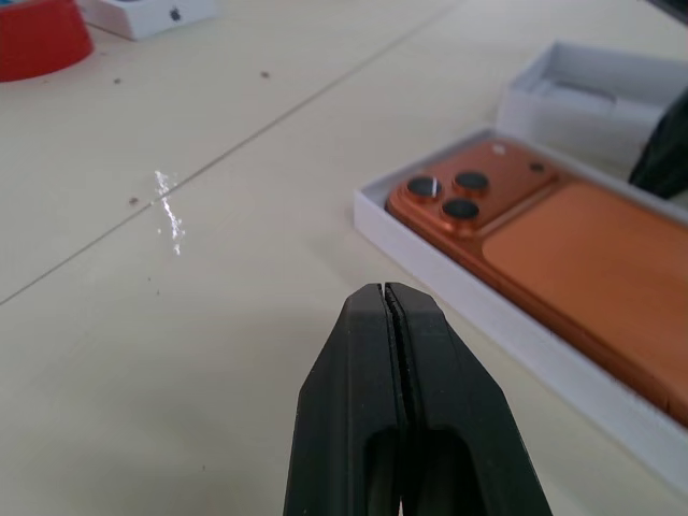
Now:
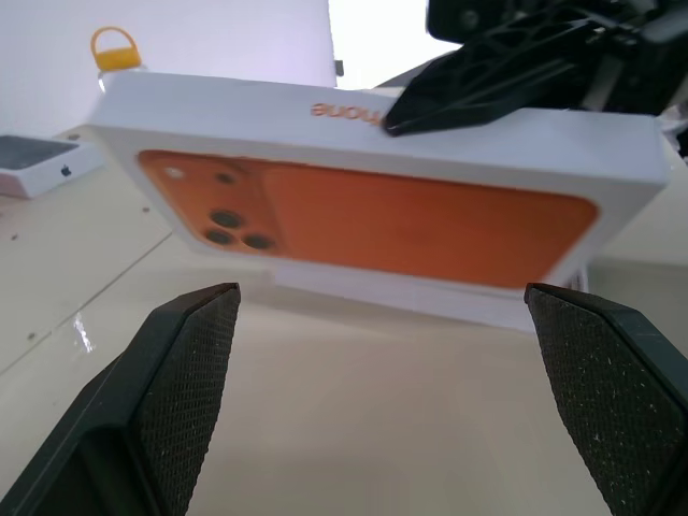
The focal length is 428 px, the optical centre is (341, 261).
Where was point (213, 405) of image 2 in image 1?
on the gripper
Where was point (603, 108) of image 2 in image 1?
out of view
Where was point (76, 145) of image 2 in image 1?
out of view
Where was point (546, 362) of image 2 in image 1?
on the gripper
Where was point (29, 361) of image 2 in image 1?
[131, 233]
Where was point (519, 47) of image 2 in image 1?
out of view
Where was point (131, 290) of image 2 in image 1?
[253, 171]
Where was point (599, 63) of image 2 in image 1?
out of view
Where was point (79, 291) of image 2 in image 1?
[189, 159]
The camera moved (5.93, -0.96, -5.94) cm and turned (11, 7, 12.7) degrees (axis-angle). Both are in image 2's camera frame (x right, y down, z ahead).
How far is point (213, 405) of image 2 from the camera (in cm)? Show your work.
Match in image 1: it moves with the camera, so can't triangulate
Depth: about 8.4 cm
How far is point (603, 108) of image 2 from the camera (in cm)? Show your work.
Match in image 1: out of view, so can't triangulate
Depth: about 13.8 cm
